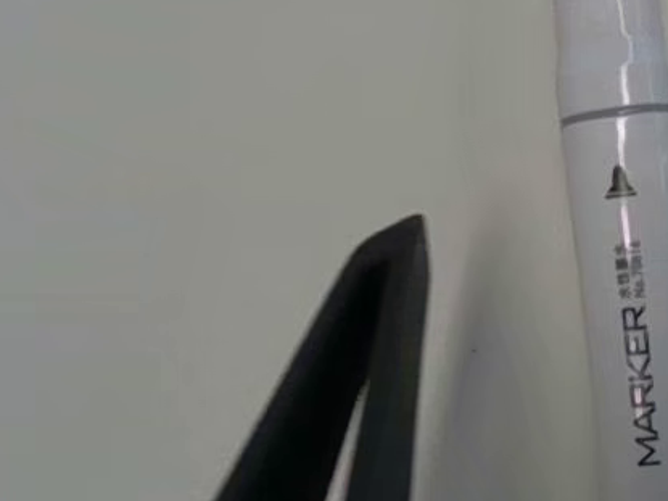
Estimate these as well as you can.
Query: From this vantage point, how far off is the point at [649, 382] in mm?
Result: 134
Query: From this vantage point, how far off is the marker near [630, 318] in mm?
Result: 135
Query: From this vantage point, how far off is the point at [222, 350] in mm?
Result: 173
Query: From this vantage point, how far off is the point at [465, 55] in mm?
Result: 159
